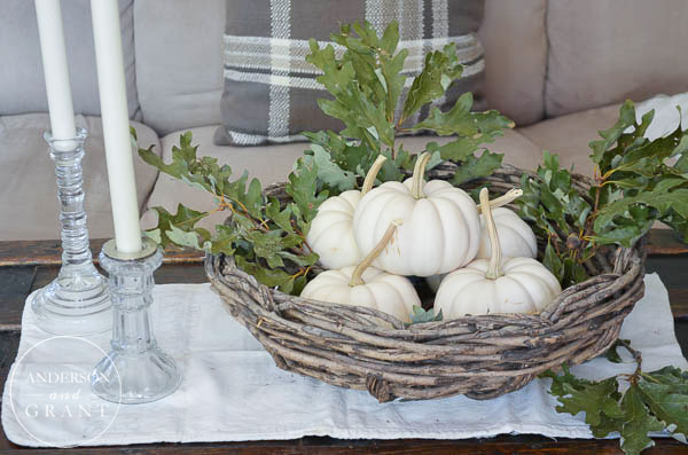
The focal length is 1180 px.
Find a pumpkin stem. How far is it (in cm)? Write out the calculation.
Location: (493, 238)
Opposite edges: (485, 188), (495, 279)
Apparent size = √((495 − 485)² + (279 − 188)²) = 92 px
Real size ≈ 8.8 cm
Depth = focal length × real size ÷ apparent size = 1180 × 8.8 ÷ 92 = 112.9 cm
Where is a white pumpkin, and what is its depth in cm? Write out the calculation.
Location: (497, 283)
Opposite edges: (437, 291), (554, 276)
Apparent size = √((554 − 437)² + (291 − 276)²) = 118 px
Real size ≈ 11.3 cm
Depth = focal length × real size ÷ apparent size = 1180 × 11.3 ÷ 118 = 113.0 cm
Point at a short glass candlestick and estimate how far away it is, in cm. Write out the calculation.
Location: (77, 268)
Opposite edges: (75, 332), (77, 131)
Apparent size = √((77 − 75)² + (332 − 131)²) = 201 px
Real size ≈ 22.2 cm
Depth = focal length × real size ÷ apparent size = 1180 × 22.2 ÷ 201 = 130.3 cm
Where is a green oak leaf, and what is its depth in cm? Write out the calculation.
Location: (432, 79)
Opposite edges: (403, 117), (455, 45)
Apparent size = √((455 − 403)² + (117 − 45)²) = 89 px
Real size ≈ 9.7 cm
Depth = focal length × real size ÷ apparent size = 1180 × 9.7 ÷ 89 = 128.6 cm
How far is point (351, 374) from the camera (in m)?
1.079
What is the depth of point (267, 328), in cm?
108.7
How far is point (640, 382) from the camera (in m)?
1.111
